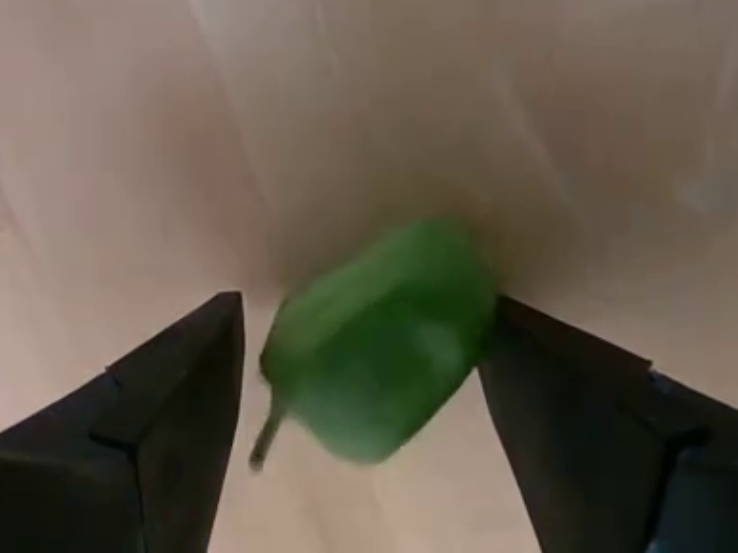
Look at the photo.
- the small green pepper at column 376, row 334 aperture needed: 2.8 cm
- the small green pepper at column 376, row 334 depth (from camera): 9.2 cm
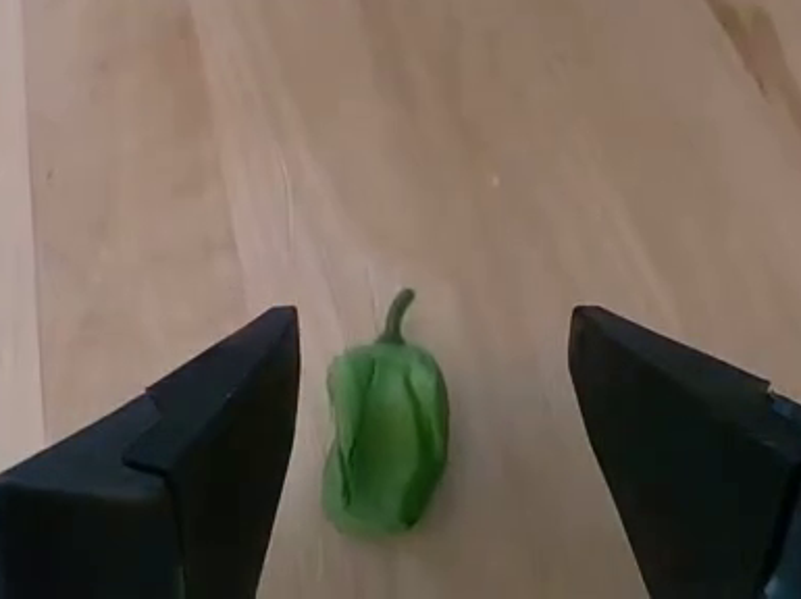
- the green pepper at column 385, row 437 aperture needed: 2.2 cm
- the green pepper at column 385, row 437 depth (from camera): 12.1 cm
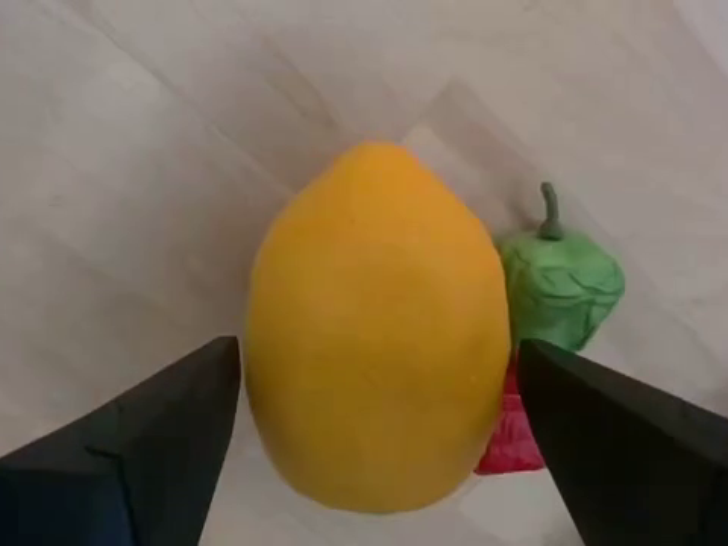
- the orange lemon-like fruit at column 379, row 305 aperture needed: 5.1 cm
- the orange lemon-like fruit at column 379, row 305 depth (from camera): 8.5 cm
